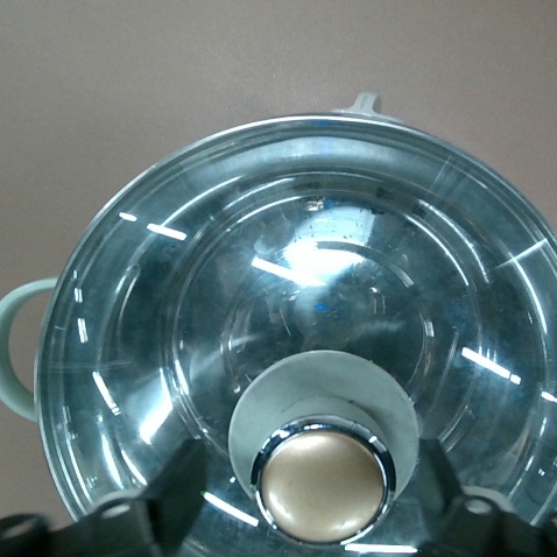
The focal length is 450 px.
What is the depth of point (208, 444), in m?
0.231
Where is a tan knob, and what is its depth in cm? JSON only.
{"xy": [319, 495], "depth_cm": 13.7}
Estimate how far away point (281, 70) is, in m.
0.299
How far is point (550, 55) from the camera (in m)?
0.301
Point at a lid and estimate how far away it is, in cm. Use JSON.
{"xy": [315, 291], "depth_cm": 22.6}
